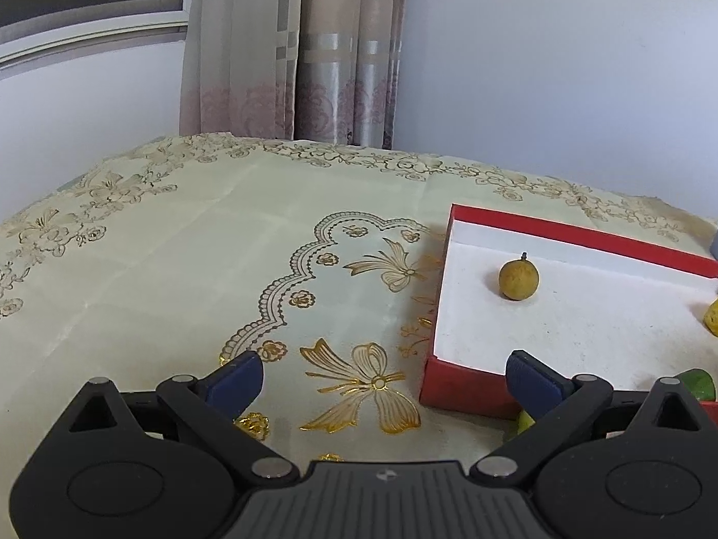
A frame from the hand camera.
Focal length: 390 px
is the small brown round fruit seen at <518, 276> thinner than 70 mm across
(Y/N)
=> Y
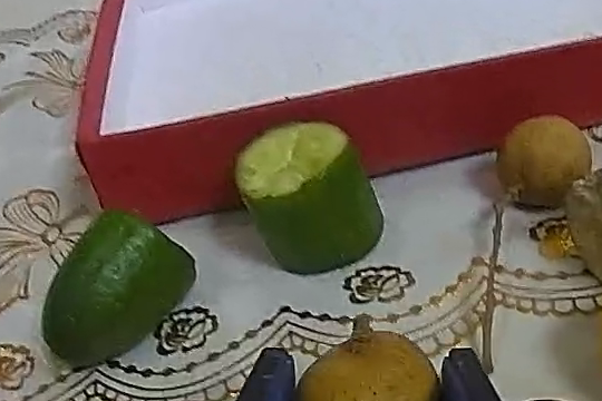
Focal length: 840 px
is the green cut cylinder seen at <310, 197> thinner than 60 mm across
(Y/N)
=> Y
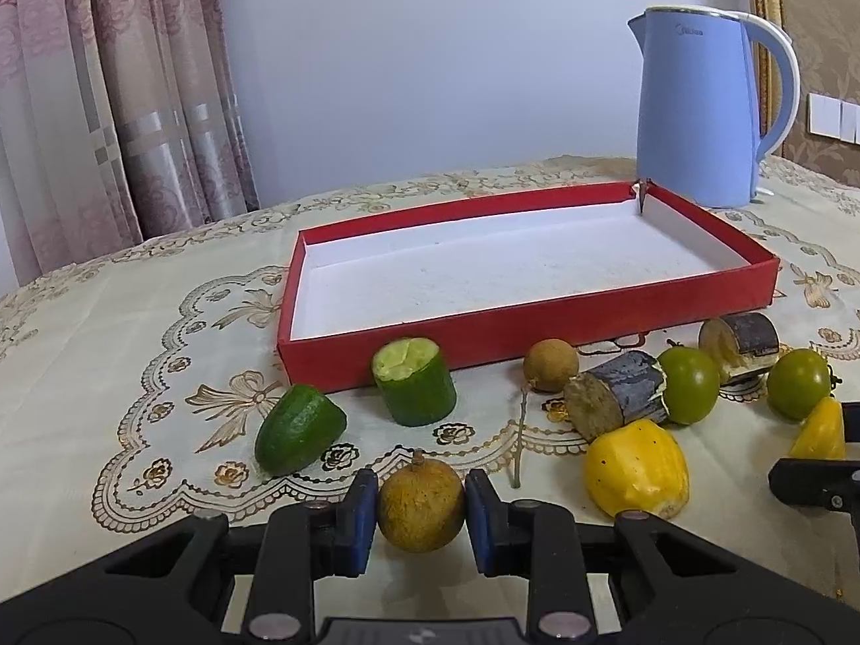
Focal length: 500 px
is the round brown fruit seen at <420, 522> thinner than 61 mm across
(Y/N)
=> Y
